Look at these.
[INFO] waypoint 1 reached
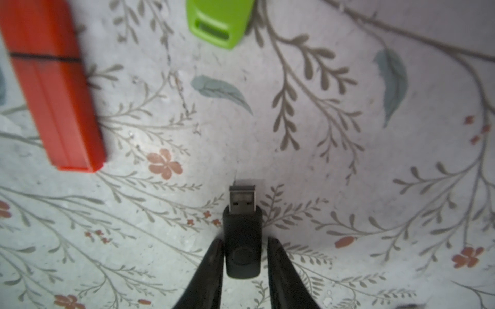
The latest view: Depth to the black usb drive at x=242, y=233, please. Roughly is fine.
9 cm
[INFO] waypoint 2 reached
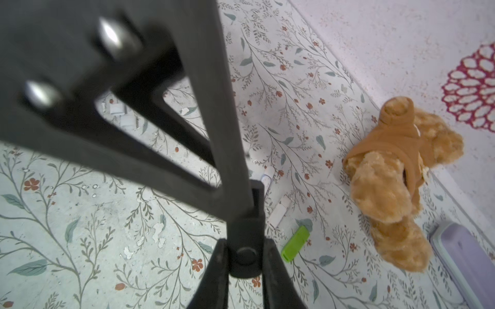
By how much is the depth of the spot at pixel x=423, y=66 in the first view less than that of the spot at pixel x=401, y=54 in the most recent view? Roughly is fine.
33 cm
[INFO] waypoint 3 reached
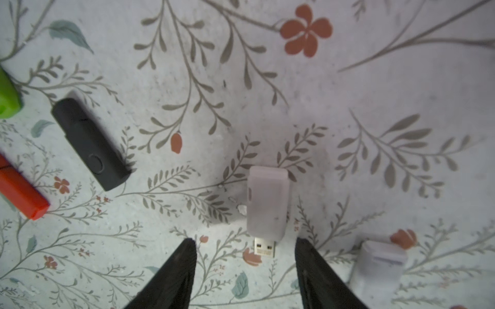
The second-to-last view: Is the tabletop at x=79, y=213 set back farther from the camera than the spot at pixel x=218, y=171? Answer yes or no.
Yes
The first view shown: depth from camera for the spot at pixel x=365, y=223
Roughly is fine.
9 cm
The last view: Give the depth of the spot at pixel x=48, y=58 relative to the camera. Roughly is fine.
10 cm
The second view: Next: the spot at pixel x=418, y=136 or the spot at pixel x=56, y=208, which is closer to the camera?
The spot at pixel x=56, y=208
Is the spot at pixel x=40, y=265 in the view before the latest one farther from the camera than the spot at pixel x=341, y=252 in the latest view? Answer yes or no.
Yes
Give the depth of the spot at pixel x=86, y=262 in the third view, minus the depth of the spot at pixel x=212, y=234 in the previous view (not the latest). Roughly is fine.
-11 cm
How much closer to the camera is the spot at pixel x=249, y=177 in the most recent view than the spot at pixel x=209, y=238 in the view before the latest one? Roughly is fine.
17 cm
